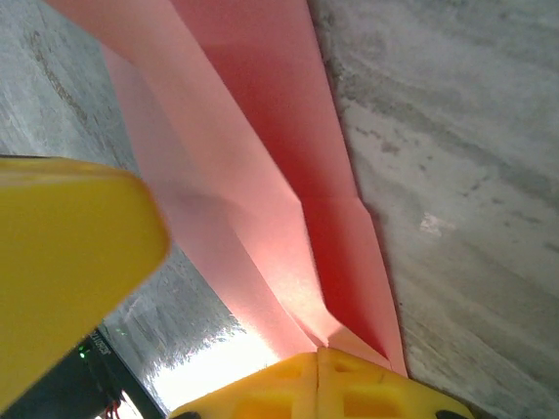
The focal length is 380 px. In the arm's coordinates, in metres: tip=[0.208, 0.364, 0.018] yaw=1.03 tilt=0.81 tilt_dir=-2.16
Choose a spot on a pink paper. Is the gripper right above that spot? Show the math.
Pink paper: at (252, 186)
Going straight down, the gripper lands at: (325, 364)
Error right in the picture ~ -0.021 m
Error up in the picture ~ 0.042 m
Picture right, in the arm's axes = (cos(yaw), sin(yaw)) = (cos(1.03), sin(1.03)) = (0.515, 0.857)
Picture up, in the arm's axes = (-sin(yaw), cos(yaw)) = (-0.857, 0.515)
Move = error right * picture right + error up * picture up = -0.021 * (0.515, 0.857) + 0.042 * (-0.857, 0.515) = (-0.047, 0.004) m
Target = tip + move = (0.208, 0.364) + (-0.047, 0.004) = (0.161, 0.368) m
Length of the move = sqrt((-0.047)**2 + 0.004**2) = 0.047 m
Lined up (within 0.02 m)? 0.047 >= 0.02, so no
